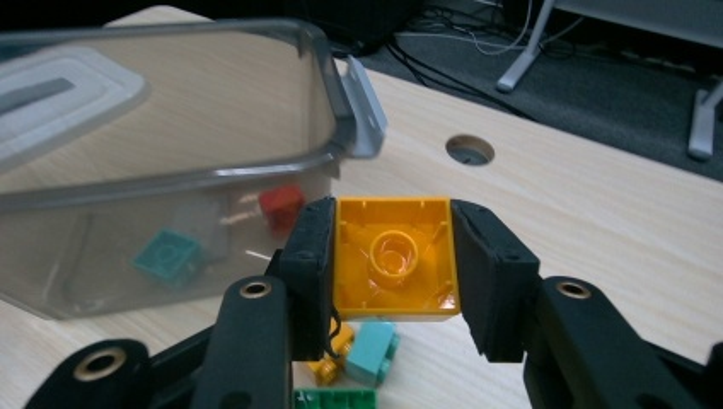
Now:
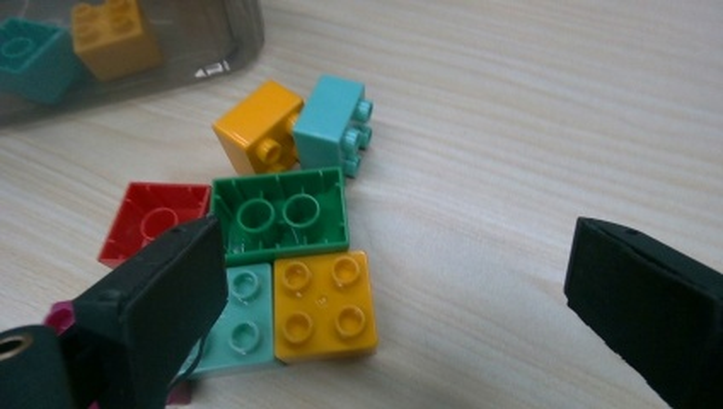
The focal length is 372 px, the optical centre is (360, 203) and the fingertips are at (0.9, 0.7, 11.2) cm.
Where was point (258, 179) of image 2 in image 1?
[319, 391]
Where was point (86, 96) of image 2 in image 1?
[197, 286]
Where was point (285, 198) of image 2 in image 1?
[334, 402]
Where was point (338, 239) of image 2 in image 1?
out of view
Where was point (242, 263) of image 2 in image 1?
out of view
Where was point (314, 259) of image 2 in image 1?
out of view
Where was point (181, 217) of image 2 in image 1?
out of view
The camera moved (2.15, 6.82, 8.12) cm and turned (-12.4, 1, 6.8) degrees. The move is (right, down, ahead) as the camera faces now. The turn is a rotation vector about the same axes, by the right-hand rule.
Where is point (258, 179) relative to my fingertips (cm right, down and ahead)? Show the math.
In image 1: (319, 391)
Lens distortion: small
Corrected for the turn = (319, 391) rotated by (12.4, -1, -6.8) degrees = (332, 302)
Parallax in y = 302 − 179 = 123 px
Pixels from centre = 302 − 203 = 99 px
Depth = (focal length × move down − pixels from centre × move ahead) ÷ parallax = (372 × 6.82 − 99 × 8.12) ÷ 123 = (2537.04 − 803.88) ÷ 123 = 1733.16 ÷ 123 = 14.1 cm
Right of the camera = (x − centre x) × depth ÷ focal length = (258 − 360) × 14.1 ÷ 372 = -3.9 cm
Down from the camera = (y − centre y) × depth ÷ focal length = (179 − 203) × 14.1 ÷ 372 = -0.9 cm
From the fingertips = (right, down, depth) − fingertips = (-3.9, -0.9, 14.1) − (0.9, 0.7, 11.2) = (-4.8, -1.6, 2.9) cm
Between the fingers? no
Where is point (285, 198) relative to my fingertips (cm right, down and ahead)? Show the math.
In image 1: (334, 402)
Lens distortion: small
Corrected for the turn = (334, 402) rotated by (12.4, -1, -6.8) degrees = (347, 310)
Parallax in y = 310 − 198 = 112 px
Pixels from centre = 310 − 203 = 107 px
Depth = (focal length × move down − pixels from centre × move ahead) ÷ parallax = (372 × 6.82 − 107 × 8.12) ÷ 112 = (2537.04 − 868.84) ÷ 112 = 1668.2 ÷ 112 = 14.9 cm
Right of the camera = (x − centre x) × depth ÷ focal length = (285 − 360) × 14.9 ÷ 372 = -3.0 cm
Down from the camera = (y − centre y) × depth ÷ focal length = (198 − 203) × 14.9 ÷ 372 = -0.2 cm
From the fingertips = (right, down, depth) − fingertips = (-3.0, -0.2, 14.9) − (0.9, 0.7, 11.2) = (-3.9, -0.9, 3.7) cm
Between the fingers? no
